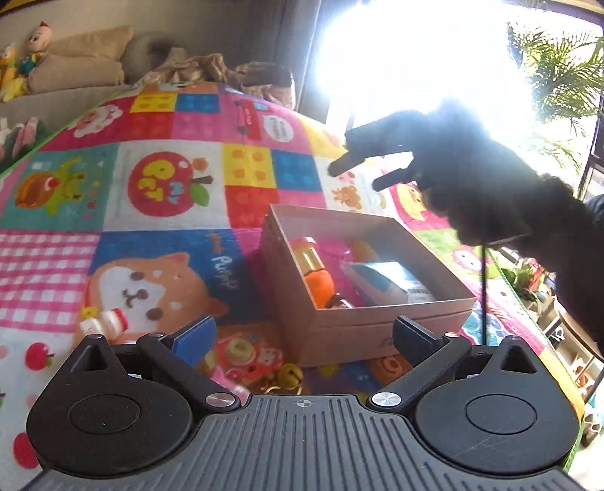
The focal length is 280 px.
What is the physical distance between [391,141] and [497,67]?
1.926 meters

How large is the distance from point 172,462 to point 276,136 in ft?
1.935

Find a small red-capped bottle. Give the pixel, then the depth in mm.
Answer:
[106, 319], 185 mm

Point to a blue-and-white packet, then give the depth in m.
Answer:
(389,283), 0.289 m

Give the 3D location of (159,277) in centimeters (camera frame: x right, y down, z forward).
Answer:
(-15.8, 3.2, 28.3)

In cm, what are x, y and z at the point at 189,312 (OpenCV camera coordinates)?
(-10.9, 6.1, 25.2)

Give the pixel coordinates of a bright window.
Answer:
(415, 57)

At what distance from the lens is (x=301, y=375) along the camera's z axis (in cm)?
21.7

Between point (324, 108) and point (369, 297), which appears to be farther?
point (324, 108)

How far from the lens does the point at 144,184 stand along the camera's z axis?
1.285ft

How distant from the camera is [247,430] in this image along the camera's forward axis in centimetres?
5.1

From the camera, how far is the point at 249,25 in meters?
0.964

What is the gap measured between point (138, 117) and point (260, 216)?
328 millimetres

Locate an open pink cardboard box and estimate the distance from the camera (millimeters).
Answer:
(340, 336), 217 millimeters

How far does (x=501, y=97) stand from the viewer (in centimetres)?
129.1

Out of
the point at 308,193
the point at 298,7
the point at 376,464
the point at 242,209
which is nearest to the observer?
the point at 376,464

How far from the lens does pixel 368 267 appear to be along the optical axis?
0.313 metres

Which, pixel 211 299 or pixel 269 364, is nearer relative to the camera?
pixel 269 364

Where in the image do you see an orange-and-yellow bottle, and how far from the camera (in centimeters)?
[315, 272], 28.6 centimeters

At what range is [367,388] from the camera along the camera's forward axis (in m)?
0.220

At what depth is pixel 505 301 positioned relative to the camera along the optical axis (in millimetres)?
438

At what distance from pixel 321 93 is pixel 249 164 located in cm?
65.1

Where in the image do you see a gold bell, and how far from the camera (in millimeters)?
(291, 374), 210 millimeters
